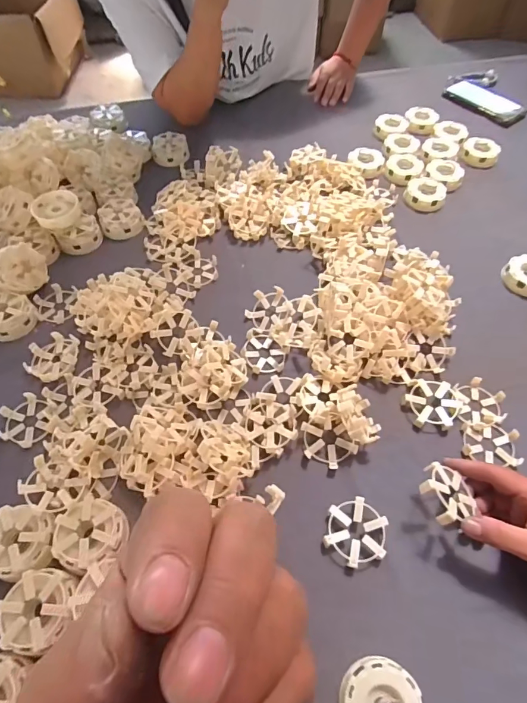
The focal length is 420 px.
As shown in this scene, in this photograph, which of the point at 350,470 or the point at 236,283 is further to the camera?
the point at 236,283

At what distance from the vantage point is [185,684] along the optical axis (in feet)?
0.292

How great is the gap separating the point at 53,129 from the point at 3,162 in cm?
14.0

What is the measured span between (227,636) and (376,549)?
0.348 meters

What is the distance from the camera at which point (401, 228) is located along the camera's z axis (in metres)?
0.715

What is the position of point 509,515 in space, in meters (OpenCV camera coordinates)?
(0.242, 0.162, 0.413)

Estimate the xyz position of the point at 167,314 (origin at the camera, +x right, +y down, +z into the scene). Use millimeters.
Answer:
(-119, -46, 519)

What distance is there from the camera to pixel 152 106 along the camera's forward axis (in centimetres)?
92.1

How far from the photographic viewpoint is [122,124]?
32.85 inches

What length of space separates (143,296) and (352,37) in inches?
30.65

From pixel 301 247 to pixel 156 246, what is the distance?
22.3 centimetres

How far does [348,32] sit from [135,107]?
0.486 metres

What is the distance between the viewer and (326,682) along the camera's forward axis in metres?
0.361

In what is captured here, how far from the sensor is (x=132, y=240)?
0.680 m

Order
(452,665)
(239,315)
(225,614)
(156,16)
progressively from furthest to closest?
(156,16) → (239,315) → (452,665) → (225,614)

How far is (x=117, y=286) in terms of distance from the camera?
1.732 feet

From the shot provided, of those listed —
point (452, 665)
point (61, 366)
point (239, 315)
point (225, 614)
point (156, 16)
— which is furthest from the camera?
point (156, 16)

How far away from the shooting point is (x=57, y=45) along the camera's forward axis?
7.159 ft

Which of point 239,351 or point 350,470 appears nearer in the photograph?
point 350,470

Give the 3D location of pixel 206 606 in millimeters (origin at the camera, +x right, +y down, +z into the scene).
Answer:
(-14, 61, 100)

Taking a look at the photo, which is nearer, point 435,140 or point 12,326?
point 12,326

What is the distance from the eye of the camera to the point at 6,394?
510mm

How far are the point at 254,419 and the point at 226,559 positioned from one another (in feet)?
1.203
